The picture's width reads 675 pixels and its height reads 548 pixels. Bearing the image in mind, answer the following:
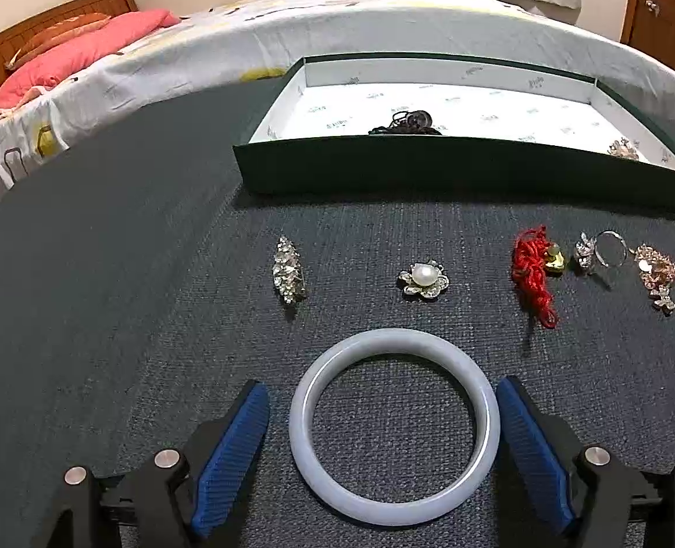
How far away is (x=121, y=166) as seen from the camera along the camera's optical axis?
0.29 meters

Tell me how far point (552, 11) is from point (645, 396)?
7.030 feet

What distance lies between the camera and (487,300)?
141 millimetres

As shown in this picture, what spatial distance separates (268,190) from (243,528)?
173 millimetres

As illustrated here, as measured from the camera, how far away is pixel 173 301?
0.16 metres

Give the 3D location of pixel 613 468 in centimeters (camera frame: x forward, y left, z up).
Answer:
(5.4, -6.2, -4.4)

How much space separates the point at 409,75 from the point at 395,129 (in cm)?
15.1

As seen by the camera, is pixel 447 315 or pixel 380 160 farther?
pixel 380 160

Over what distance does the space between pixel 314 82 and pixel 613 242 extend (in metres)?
0.32

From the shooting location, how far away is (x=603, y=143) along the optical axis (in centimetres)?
23.5

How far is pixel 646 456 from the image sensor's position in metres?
0.08

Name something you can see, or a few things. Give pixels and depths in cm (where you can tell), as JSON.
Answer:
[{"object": "silver brooch", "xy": [289, 270], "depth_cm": 15.6}, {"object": "white bangle", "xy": [393, 427]}]

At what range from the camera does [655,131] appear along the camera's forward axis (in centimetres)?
20.3

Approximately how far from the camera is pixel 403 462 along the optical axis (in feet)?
0.34

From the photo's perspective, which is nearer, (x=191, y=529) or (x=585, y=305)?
(x=191, y=529)

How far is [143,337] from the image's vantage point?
5.83 inches

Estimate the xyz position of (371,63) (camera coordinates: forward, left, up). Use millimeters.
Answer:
(321, -28, 218)

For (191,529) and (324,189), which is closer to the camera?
(191,529)
